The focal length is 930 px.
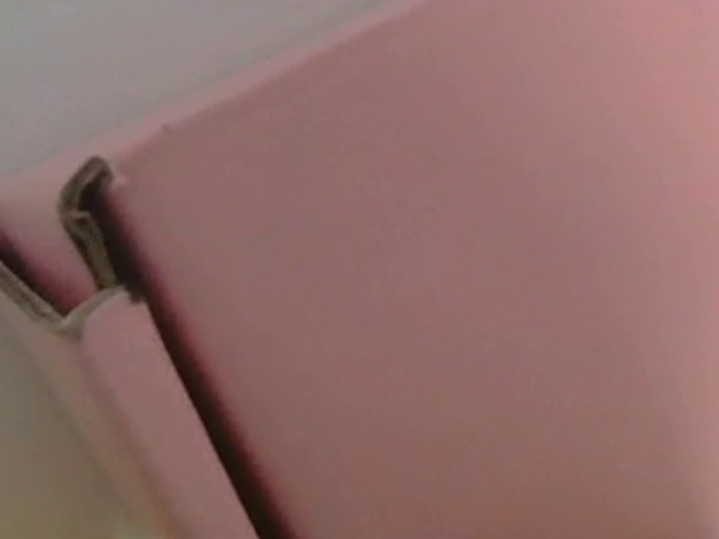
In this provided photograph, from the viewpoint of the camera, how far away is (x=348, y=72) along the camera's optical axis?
0.068m

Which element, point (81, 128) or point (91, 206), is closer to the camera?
point (91, 206)

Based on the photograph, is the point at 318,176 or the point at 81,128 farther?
the point at 81,128

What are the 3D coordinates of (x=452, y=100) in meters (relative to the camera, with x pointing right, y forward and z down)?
(0.007, 0.072, -0.013)

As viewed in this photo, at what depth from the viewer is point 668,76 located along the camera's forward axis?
82 millimetres

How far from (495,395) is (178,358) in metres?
0.027

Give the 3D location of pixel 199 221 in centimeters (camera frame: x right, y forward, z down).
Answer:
(-1.1, 6.3, -0.3)

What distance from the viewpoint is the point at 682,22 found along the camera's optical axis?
8.2cm

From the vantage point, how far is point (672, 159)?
0.084 metres

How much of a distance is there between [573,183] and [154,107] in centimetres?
4.3

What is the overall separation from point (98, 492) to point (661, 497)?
5.8 cm

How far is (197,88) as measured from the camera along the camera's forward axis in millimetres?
98

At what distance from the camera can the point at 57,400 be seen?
0.094 m

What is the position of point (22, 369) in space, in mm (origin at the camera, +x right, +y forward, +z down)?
(-33, 92, 10)

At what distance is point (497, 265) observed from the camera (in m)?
0.076

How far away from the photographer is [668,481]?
0.286 ft

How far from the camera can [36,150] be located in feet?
0.295

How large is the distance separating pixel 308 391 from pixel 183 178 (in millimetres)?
18

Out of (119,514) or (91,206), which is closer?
(91,206)

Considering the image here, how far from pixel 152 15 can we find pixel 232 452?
0.161 feet
